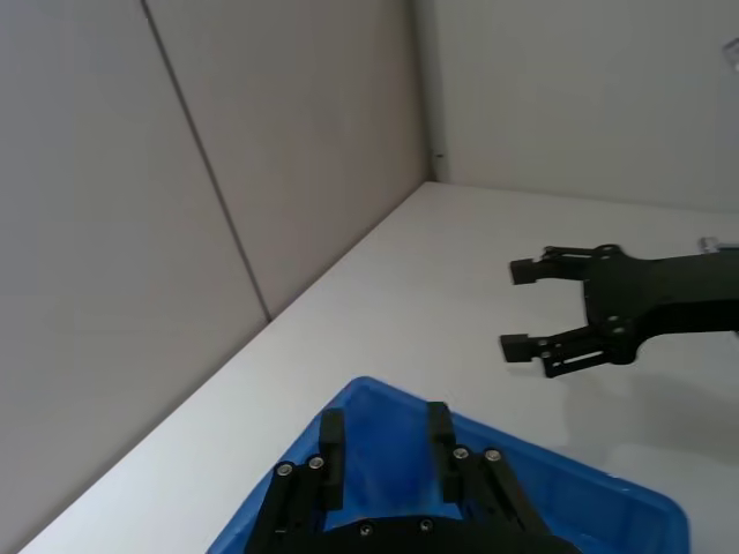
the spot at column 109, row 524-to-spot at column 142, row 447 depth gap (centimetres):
5.9
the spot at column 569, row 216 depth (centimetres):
66.1
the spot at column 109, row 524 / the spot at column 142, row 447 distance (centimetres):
7.2
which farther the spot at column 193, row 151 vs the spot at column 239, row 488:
spot at column 193, row 151
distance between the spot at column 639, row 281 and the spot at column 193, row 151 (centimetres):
39.7
